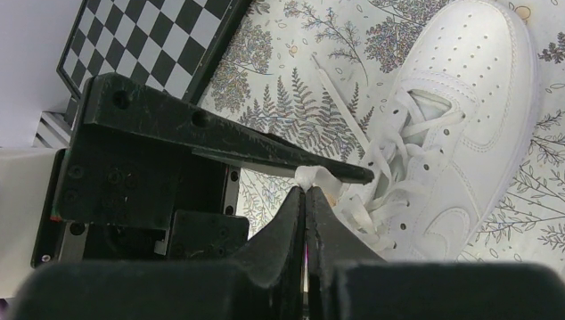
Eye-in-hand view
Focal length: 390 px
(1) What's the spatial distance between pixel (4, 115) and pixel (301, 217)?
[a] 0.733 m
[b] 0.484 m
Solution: [a]
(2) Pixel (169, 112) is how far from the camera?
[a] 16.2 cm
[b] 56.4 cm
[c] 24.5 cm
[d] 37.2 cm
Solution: [a]
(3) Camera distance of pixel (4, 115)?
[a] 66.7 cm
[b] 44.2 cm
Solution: [a]
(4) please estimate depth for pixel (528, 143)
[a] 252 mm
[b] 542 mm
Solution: [a]
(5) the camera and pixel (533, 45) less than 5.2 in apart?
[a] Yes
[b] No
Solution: [b]
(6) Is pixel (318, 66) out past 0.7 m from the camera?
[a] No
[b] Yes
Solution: [a]
